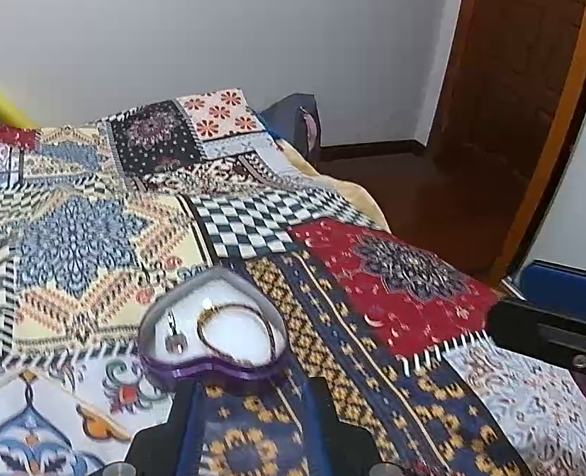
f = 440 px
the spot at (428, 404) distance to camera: 11in
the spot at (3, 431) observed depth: 7in
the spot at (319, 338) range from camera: 13in
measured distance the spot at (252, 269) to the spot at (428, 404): 7in
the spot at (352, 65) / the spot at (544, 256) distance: 45in
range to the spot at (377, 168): 83in
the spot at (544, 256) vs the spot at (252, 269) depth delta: 31in
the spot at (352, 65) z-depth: 71in
